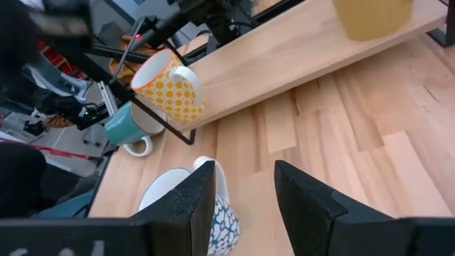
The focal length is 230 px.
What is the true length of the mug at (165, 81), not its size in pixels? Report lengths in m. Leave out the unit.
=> 0.124
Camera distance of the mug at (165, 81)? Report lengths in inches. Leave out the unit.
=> 12.9
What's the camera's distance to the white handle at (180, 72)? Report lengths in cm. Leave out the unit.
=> 32.3
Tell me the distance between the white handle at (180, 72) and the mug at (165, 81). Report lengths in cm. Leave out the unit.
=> 2.7
